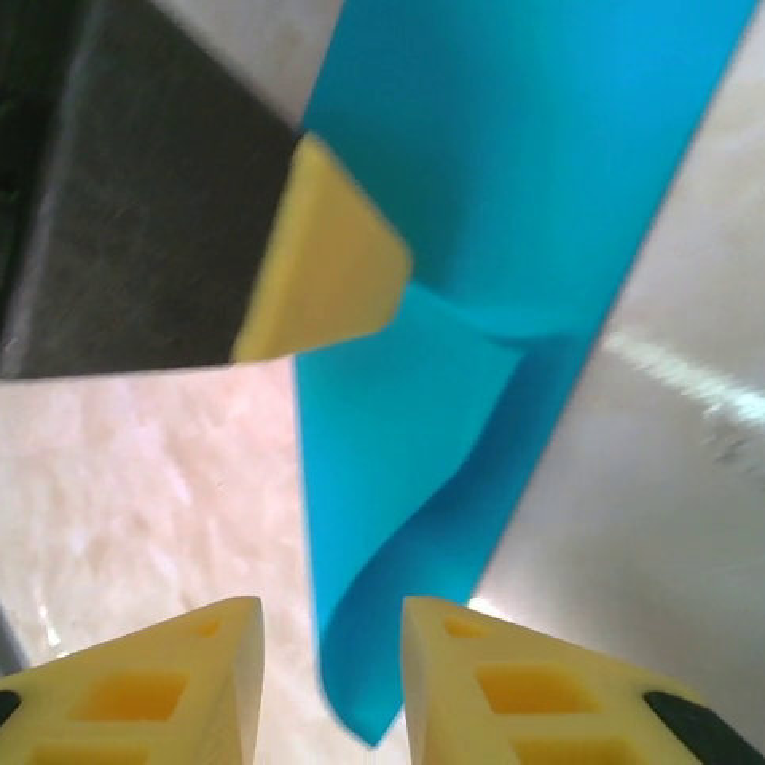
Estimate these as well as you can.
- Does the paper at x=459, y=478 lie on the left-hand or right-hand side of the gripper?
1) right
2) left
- 1
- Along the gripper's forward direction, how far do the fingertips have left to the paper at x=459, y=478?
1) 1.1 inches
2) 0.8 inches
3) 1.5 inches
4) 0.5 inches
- 3
